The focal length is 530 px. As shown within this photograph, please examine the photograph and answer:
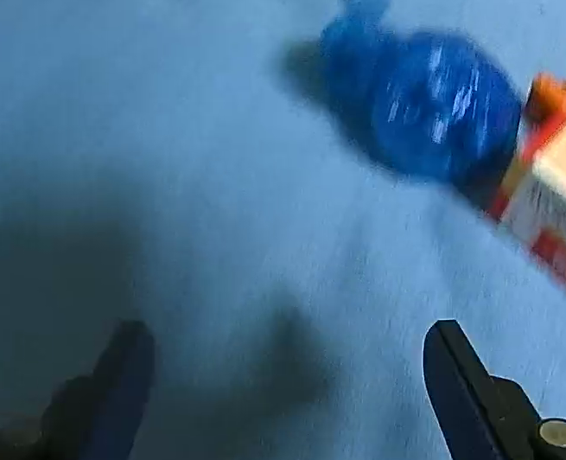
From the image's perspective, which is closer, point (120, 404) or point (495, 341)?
point (120, 404)

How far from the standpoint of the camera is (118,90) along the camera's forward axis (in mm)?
260

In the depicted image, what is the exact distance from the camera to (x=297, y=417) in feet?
0.590

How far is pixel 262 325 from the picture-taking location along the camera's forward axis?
19.8 centimetres

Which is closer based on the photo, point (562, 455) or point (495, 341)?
point (562, 455)

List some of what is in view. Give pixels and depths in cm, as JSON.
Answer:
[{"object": "light blue fleece blanket", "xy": [132, 86], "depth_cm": 26.2}, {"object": "crumpled dark blue plastic bag", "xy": [417, 103], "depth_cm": 21.5}]

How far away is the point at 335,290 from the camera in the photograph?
0.681ft

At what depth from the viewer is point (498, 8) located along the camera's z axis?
0.320 m

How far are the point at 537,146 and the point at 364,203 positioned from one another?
0.261 feet

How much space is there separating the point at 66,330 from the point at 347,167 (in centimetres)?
14.2

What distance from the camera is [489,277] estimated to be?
0.213 m

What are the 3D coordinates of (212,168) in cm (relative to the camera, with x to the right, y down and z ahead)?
(-3.2, -2.8, 23.6)

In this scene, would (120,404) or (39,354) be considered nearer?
(120,404)

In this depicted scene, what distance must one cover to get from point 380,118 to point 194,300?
0.109 metres

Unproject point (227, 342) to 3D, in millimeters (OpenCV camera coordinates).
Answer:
(-20, 42, 194)

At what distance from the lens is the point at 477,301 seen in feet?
0.680

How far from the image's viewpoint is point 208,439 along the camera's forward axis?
17.4 cm

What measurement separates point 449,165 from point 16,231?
0.194m
